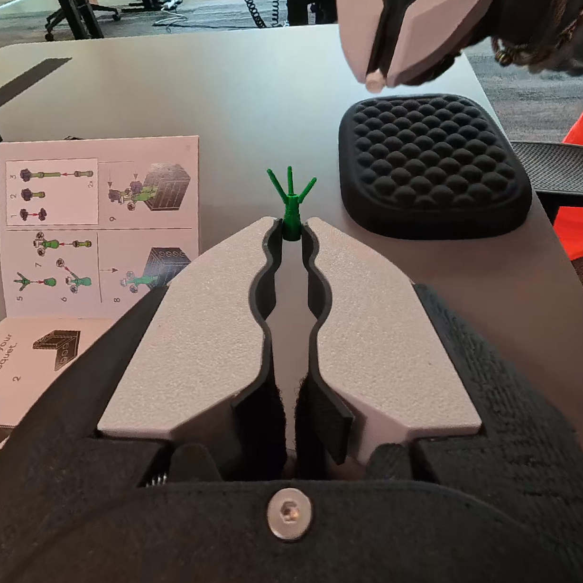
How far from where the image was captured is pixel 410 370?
0.07 meters

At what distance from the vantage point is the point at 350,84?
0.41 meters

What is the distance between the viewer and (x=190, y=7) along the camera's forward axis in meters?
3.45

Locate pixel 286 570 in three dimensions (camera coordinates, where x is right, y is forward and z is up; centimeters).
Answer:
(-0.1, 4.8, -3.2)

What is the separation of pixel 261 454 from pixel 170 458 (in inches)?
4.44

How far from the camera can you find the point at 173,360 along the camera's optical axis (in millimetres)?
77

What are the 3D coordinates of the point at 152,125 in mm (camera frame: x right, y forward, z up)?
(-145, 383, 176)

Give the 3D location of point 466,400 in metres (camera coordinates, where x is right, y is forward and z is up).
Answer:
(0.031, 0.070, -0.018)

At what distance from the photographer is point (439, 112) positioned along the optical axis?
30.0 centimetres

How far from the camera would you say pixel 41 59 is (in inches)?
22.35

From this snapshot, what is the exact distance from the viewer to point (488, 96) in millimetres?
1792

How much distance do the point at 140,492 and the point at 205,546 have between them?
0.01m

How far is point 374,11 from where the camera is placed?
13.0 cm

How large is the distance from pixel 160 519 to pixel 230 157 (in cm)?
31.6

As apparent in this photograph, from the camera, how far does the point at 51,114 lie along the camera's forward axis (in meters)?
0.42
